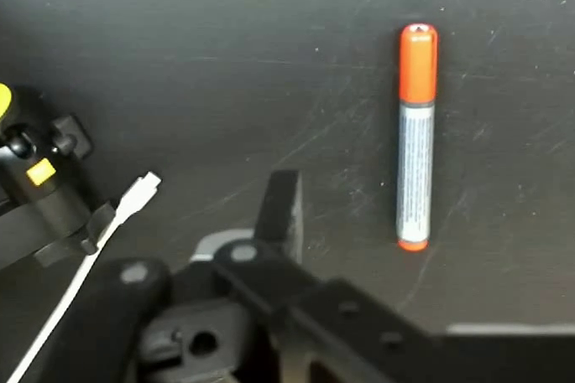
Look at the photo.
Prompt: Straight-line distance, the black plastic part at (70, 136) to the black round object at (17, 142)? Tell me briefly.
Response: ~2.9 cm

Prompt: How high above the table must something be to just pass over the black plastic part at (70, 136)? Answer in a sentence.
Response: It reaches 1.6 cm.

